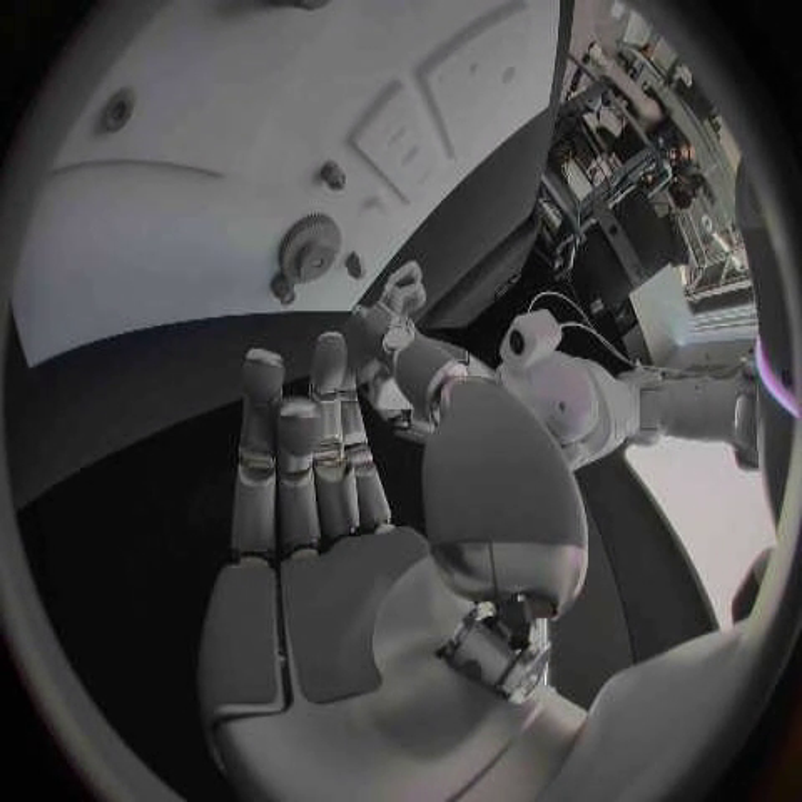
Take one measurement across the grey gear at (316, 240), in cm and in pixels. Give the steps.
True span ≈ 5.7 cm
Edges: (284, 273), (335, 222)
Span in the image = √((335 - 284)² + (273 - 222)²) = 72 px
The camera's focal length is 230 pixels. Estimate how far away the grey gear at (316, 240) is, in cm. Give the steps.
Distance = focal length × true span / span in the image = 230 × 5.7 / 72 = 18.2 cm
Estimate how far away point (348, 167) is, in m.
0.138
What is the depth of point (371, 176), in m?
0.158
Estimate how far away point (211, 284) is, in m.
0.134
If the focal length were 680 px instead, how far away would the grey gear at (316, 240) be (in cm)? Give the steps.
Distance = focal length × true span / span in the image = 680 × 5.7 / 72 = 53.8 cm
